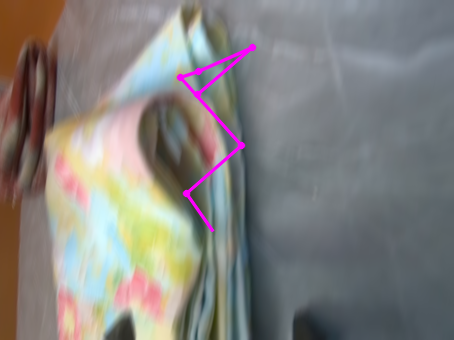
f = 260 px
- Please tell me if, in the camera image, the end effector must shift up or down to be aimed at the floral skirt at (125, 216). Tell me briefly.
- I'd say up.
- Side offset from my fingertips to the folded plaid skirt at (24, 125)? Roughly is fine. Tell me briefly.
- It comes to 27 centimetres left.
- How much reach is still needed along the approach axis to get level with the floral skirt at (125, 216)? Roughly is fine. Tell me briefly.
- 5 centimetres or so.
